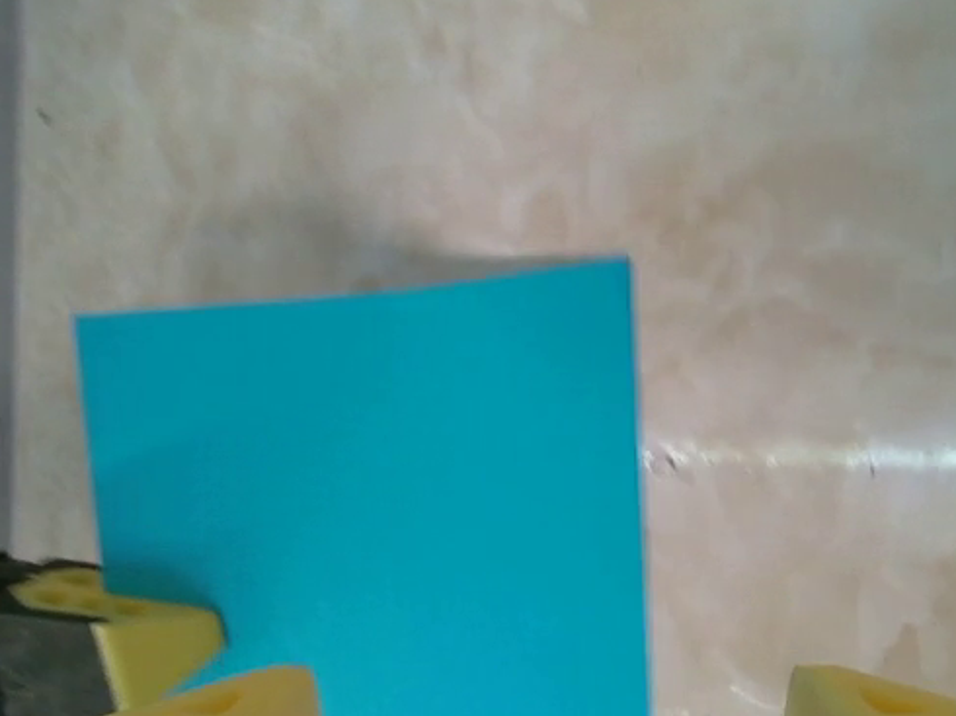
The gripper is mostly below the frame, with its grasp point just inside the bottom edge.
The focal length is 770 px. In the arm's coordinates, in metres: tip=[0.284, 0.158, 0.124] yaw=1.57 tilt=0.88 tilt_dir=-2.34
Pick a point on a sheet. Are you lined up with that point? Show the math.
Sheet: pixel (375, 543)
Where the gripper would land, going straight down: (872, 602)
Gap right in the image ~ -0.143 m
Gap up in the image ~ 0.011 m
Image right, in the arm's axes = (cos(yaw), sin(yaw)) = (cos(1.57), sin(1.57)) = (0.001, 1.000)
Image up, in the arm's axes = (-sin(yaw), cos(yaw)) = (-1.000, 0.001)
Move = gap right * image right + gap up * image up = -0.143 * (0.001, 1.000) + 0.011 * (-1.000, 0.001) = (-0.011, -0.143) m
Goal = tip + move = (0.284, 0.158) + (-0.011, -0.143) = (0.273, 0.015) m
Length of the move = sqrt((-0.011)**2 + (-0.143)**2) = 0.143 m
Lined up (within 0.02 m)? 0.143 >= 0.02, so no
